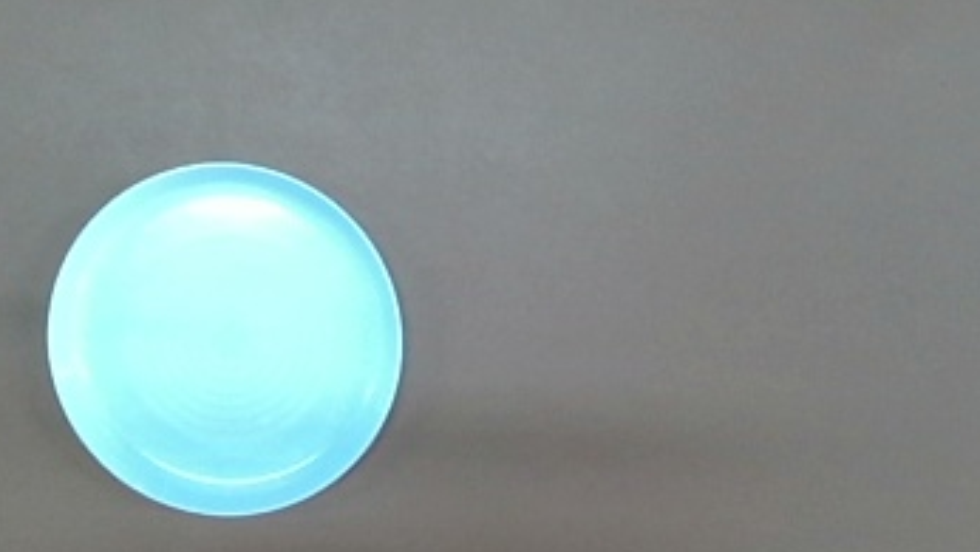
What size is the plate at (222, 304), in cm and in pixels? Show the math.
Actual span ~ 18.6 cm
Edge pixels: (49, 339), (400, 339)
Span in pixels = 400 - 49 = 351 px
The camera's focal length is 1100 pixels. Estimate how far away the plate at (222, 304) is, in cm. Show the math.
Depth = focal length * actual span / span in pixels = 1100 * 18.6 / 351 = 58.3 cm
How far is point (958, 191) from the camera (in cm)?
58.2
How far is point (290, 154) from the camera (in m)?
0.576
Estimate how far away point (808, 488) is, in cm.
61.0
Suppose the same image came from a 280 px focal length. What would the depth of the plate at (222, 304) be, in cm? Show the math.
Depth = focal length * actual span / span in pixels = 280 * 18.6 / 351 = 14.8 cm
